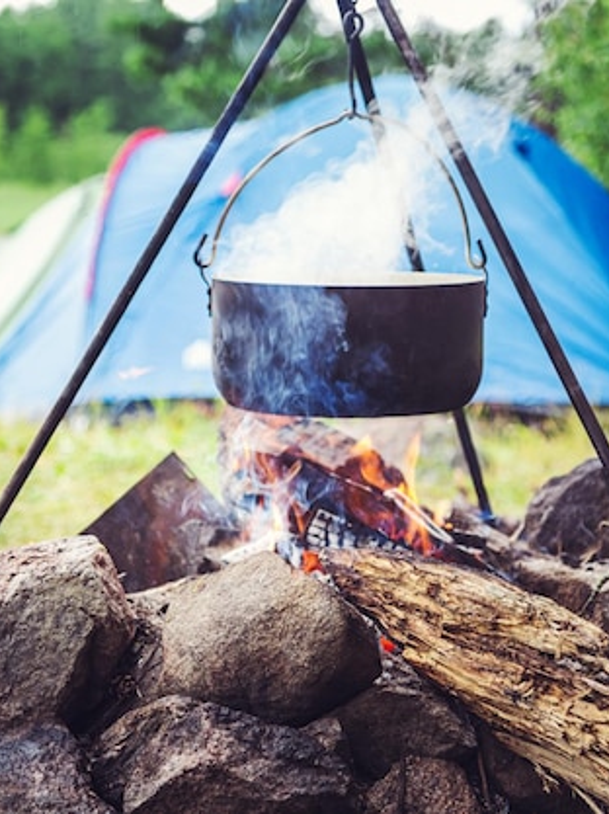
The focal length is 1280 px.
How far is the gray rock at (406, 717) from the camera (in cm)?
256.6
